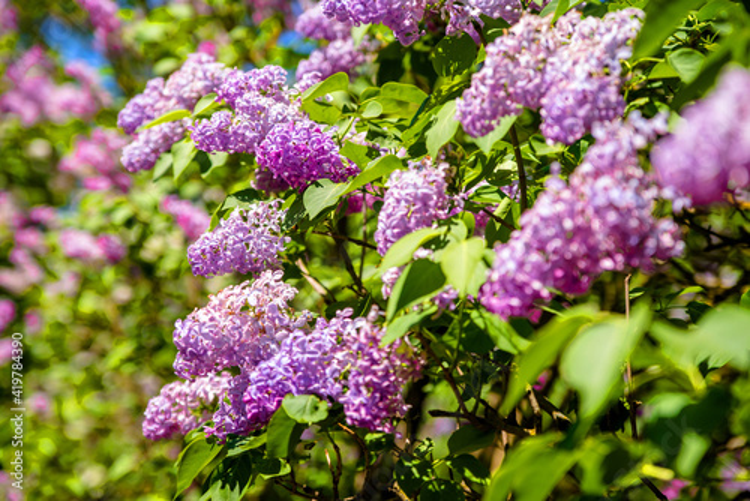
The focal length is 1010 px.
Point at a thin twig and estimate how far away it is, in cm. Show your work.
Position in the image: (519, 168)
Edges: (513, 125), (525, 209)
Apparent span = sqrt((525 - 513)^2 + (209 - 125)^2) = 85 px
Actual span: about 6.4 cm
Distance = focal length * actual span / apparent span = 1010 * 6.4 / 85 = 76.0 cm
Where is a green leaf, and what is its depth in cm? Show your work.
Position in the image: (602, 359)
Edges: (579, 416), (639, 303)
Apparent span = sqrt((639 - 579)^2 + (416 - 303)^2) = 128 px
Actual span: about 6.8 cm
Distance = focal length * actual span / apparent span = 1010 * 6.8 / 128 = 53.7 cm
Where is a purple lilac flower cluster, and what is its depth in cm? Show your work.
Position in the image: (285, 360)
Edges: (177, 354), (420, 366)
Apparent span = sqrt((420 - 177)^2 + (366 - 354)^2) = 243 px
Actual span: about 19.1 cm
Distance = focal length * actual span / apparent span = 1010 * 19.1 / 243 = 79.4 cm
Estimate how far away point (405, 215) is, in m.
0.735
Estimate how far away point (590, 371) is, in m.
0.530
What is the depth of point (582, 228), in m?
0.597
